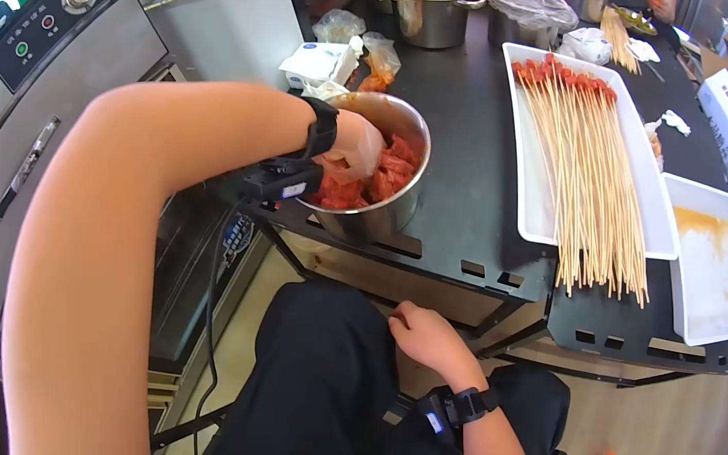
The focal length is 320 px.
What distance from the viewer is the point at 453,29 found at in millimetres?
523

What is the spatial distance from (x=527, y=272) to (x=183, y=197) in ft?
3.380

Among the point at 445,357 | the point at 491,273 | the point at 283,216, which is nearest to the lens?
the point at 445,357

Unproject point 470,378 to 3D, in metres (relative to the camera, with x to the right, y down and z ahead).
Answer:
(0.109, 0.156, 0.287)

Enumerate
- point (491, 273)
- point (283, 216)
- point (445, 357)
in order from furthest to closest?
point (283, 216) → point (491, 273) → point (445, 357)

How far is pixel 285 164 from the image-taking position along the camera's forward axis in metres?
0.253

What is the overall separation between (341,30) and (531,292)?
0.570 metres

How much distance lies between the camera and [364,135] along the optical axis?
28.3cm

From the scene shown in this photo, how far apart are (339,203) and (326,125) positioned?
0.110 m

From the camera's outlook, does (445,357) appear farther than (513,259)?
No

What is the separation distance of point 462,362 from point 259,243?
64.5 cm

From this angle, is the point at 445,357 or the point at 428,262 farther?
the point at 428,262

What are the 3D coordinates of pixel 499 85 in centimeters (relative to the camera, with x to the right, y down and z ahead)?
(26.2, -26.7, 52.4)

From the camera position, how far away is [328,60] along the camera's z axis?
484mm

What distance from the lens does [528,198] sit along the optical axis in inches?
14.94

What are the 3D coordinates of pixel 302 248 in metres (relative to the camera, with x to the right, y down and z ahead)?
(-0.172, 0.060, 0.878)

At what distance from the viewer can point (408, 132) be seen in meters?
0.356

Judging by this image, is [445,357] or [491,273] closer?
[445,357]

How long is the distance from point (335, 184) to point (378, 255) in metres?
0.101

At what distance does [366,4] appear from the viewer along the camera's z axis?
66.3 cm

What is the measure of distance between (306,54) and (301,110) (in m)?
0.360

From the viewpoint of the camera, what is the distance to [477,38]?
0.538 m

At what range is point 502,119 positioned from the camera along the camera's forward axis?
1.546ft
